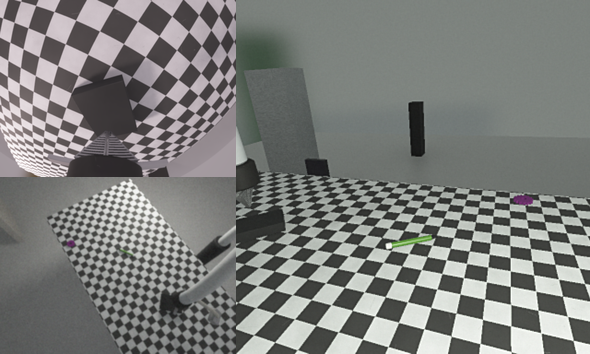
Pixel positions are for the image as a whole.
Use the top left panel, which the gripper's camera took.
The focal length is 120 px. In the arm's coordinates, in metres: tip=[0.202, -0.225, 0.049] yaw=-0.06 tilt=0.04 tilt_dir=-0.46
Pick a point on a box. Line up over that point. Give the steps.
Box: at (106, 106)
Going straight down, the gripper lands at: (108, 113)
Error right in the picture ≈ -0.003 m
Error up in the picture ≈ 0.013 m
Picture right, in the arm's axes = (cos(yaw), sin(yaw)) = (cos(-0.06), sin(-0.06)) = (0.998, -0.060)
Picture up, in the arm's axes = (-sin(yaw), cos(yaw)) = (0.060, 0.998)
Move = error right × picture right + error up × picture up = -0.003 × (0.998, -0.060) + 0.013 × (0.060, 0.998) = (-0.002, 0.013) m
New position = tip + move = (0.202, -0.225) + (-0.002, 0.013) = (0.200, -0.212) m
Distance to move = √((-0.002)² + 0.013²) = 0.013 m
Lined up before moving (within 0.02 m)? 0.013 < 0.02, so yes
